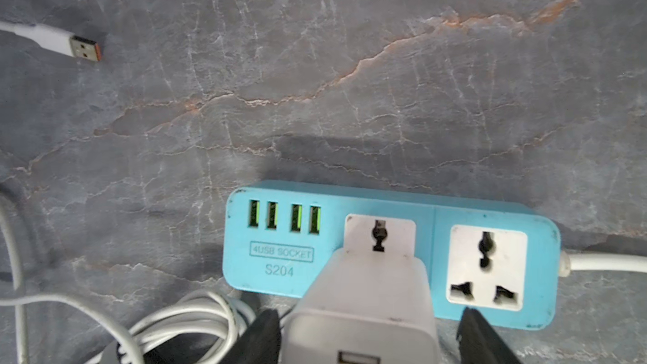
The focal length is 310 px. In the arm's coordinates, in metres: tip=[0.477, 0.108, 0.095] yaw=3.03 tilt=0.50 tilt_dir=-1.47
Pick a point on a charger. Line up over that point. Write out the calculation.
Charger: pixel (359, 361)
Going straight down, the gripper lands at: (365, 332)
Gap right in the picture ≈ 0.000 m
Gap up in the picture ≈ -0.001 m
Picture right, in the arm's axes = (cos(yaw), sin(yaw)) = (cos(3.03), sin(3.03)) = (-0.994, 0.111)
Picture up, in the arm's axes = (-sin(yaw), cos(yaw)) = (-0.111, -0.994)
Move = gap right × picture right + gap up × picture up = 0.000 × (-0.994, 0.111) + (-0.001) × (-0.111, -0.994) = (0.000, 0.001) m
New position = tip + move = (0.477, 0.108) + (0.000, 0.001) = (0.477, 0.109) m
Length of the move = √(0.000² + 0.001²) = 0.001 m
Lined up before moving (within 0.02 m)? 0.001 < 0.02, so yes
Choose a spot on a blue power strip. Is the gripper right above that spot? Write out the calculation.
Blue power strip: pixel (286, 218)
Going straight down, the gripper lands at: (365, 332)
Gap right in the picture ≈ -0.044 m
Gap up in the picture ≈ 0.024 m
Picture right, in the arm's axes = (cos(yaw), sin(yaw)) = (cos(3.03), sin(3.03)) = (-0.994, 0.111)
Picture up, in the arm's axes = (-sin(yaw), cos(yaw)) = (-0.111, -0.994)
Move = gap right × picture right + gap up × picture up = -0.044 × (-0.994, 0.111) + 0.024 × (-0.111, -0.994) = (0.041, -0.029) m
New position = tip + move = (0.477, 0.108) + (0.041, -0.029) = (0.518, 0.079) m
Length of the move = √(0.041² + (-0.029)²) = 0.050 m
Lined up (within 0.02 m)? 0.050 ≥ 0.02, so no
